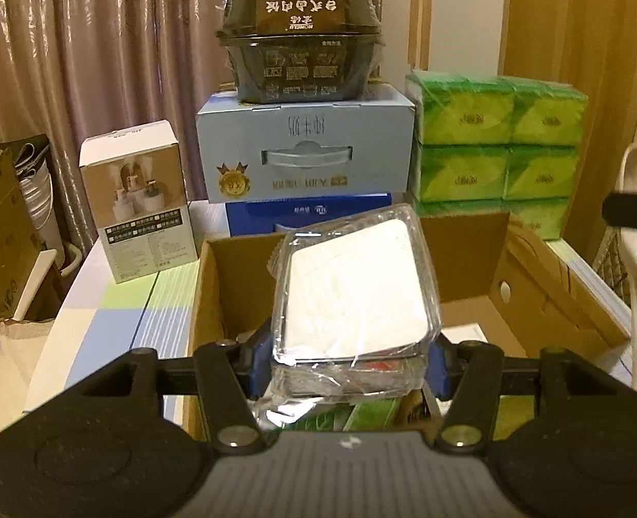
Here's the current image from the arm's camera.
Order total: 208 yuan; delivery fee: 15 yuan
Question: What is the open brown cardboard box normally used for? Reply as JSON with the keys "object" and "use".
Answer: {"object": "cardboard box", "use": "storing or shipping items"}

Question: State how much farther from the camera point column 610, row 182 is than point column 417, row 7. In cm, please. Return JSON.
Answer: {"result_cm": 16.1}

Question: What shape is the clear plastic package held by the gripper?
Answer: Roughly rectangular, with rounded corners

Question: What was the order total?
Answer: 208 yuan

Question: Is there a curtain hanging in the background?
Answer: Yes, a shiny curtain hangs at the back on the left.

